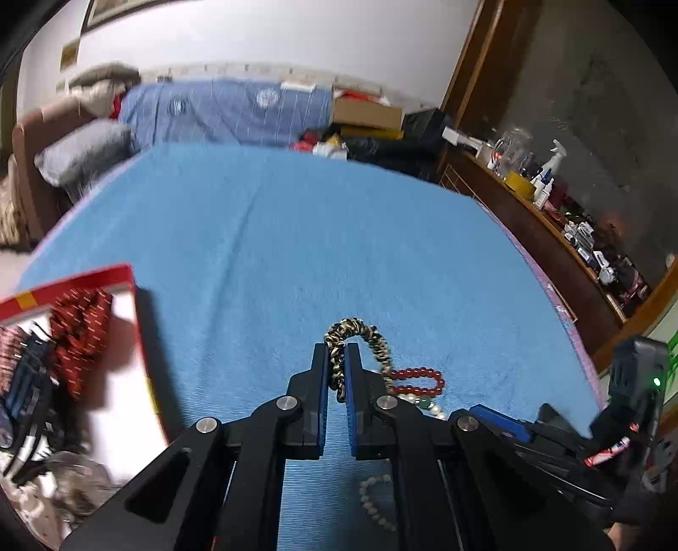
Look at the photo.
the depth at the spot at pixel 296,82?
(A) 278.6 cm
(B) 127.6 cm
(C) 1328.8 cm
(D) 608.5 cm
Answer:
(B) 127.6 cm
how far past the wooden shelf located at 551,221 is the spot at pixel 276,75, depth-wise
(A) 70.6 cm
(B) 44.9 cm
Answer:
(A) 70.6 cm
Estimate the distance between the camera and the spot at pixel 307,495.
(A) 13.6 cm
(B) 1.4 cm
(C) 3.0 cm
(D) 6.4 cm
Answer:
(A) 13.6 cm
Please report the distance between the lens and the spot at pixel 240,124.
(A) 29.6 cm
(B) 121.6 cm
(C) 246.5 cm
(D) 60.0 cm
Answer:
(B) 121.6 cm
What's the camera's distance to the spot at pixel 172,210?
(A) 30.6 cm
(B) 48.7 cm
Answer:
(A) 30.6 cm
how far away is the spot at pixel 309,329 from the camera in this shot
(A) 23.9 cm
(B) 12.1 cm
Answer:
(A) 23.9 cm
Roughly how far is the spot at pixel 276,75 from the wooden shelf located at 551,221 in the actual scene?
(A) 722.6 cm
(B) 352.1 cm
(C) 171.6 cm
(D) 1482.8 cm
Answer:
(C) 171.6 cm
